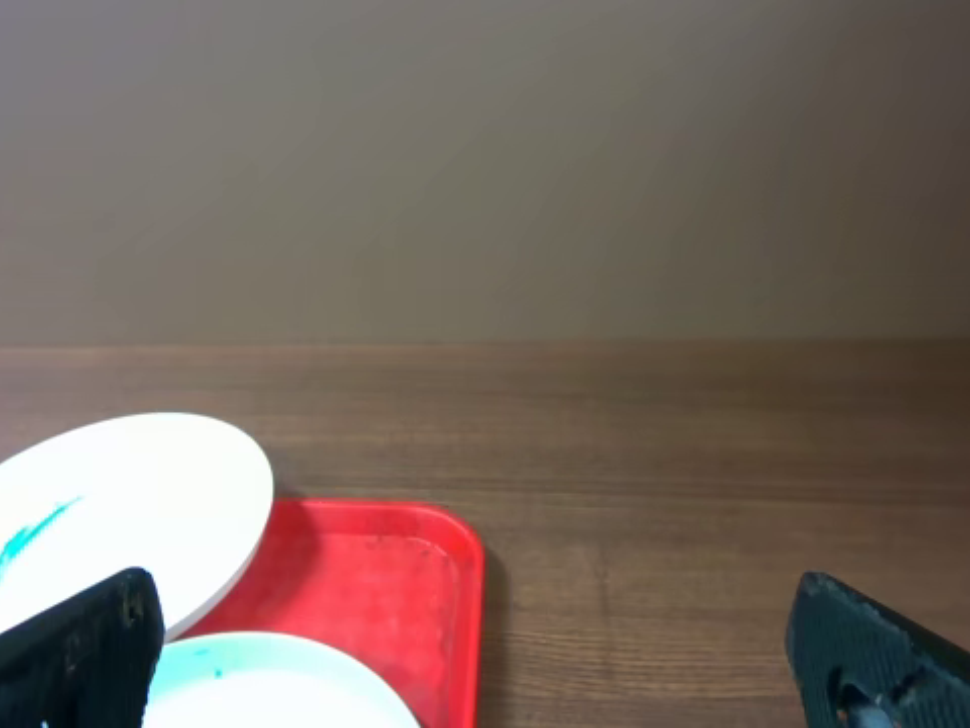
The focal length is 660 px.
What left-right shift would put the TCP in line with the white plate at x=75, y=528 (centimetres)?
23.2 centimeters left

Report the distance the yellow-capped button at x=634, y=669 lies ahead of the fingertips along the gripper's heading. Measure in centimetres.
not in this picture

